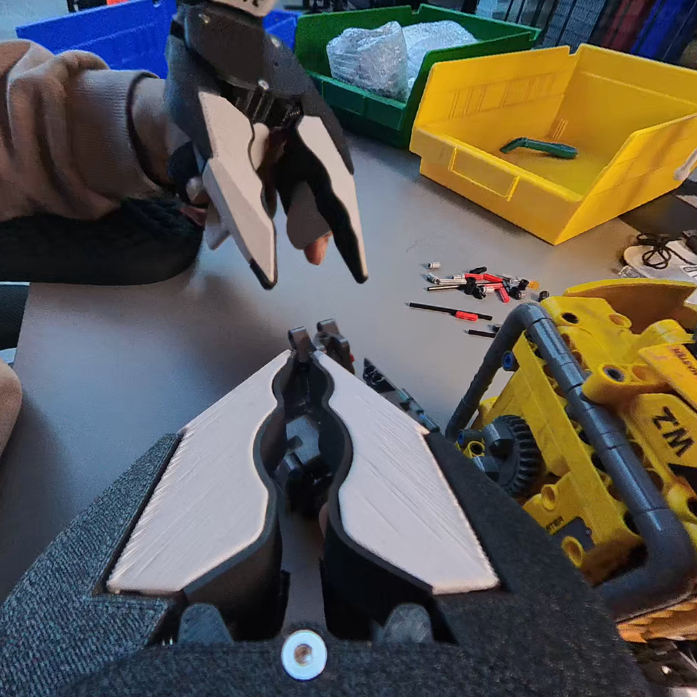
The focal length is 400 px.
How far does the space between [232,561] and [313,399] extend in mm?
73

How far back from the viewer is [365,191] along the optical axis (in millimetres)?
473

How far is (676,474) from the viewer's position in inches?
3.76

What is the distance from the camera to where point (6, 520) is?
6.73 inches

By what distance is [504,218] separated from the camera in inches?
17.85

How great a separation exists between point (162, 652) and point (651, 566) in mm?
99

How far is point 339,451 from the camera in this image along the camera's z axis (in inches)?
3.84

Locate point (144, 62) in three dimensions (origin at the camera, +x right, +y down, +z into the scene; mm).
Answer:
(-289, -391, 583)

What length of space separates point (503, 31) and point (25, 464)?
814 mm

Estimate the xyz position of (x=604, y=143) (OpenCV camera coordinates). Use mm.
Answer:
(330, -261, 605)

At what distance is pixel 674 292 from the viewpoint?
165 mm

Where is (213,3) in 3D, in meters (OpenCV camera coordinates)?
(-0.075, -0.183, 0.235)

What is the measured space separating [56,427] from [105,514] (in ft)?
0.622

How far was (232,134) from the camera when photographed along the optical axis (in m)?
0.208

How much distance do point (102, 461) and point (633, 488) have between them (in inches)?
8.92

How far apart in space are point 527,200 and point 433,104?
15.8 cm

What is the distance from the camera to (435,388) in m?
0.272

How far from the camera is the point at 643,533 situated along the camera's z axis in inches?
3.59
